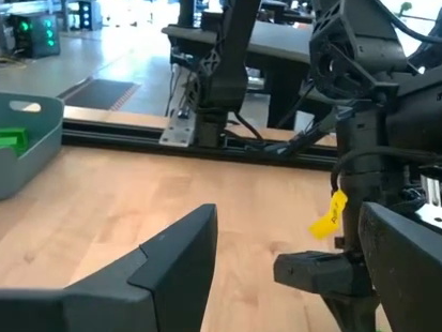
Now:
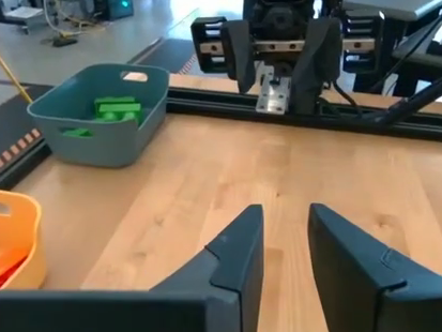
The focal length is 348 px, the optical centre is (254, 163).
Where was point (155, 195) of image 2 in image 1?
[31, 230]
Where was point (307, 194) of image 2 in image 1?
hidden
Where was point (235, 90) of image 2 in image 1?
[142, 123]
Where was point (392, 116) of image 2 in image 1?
[292, 148]
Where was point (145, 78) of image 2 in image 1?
[37, 108]
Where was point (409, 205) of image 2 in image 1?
[302, 231]
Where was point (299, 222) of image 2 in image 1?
hidden
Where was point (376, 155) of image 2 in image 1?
[276, 185]
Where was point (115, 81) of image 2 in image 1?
[2, 111]
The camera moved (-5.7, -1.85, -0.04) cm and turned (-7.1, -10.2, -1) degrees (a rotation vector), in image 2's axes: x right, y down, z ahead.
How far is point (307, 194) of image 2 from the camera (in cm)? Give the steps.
Match in image 1: hidden, so can't triangulate
Depth by eye ≈ 45.5 cm
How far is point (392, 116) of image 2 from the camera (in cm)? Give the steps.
Match in image 1: (292, 148)
Lens distortion: small
Corrected for the turn = (292, 148) rotated by (7.1, 10.2, 1) degrees = (358, 104)
Disparity in x = 358 - 392 = -34 px
Pixels from centre = 358 - 254 = 104 px
Depth = (focal length * move right - pixels from centre * move ahead) / disparity = (348 * (-5.7) - 104 * (-0.04)) / (-34) = (-1983.6 - (-4.16)) / (-34) = -1979.44 / (-34) = 58.2 cm
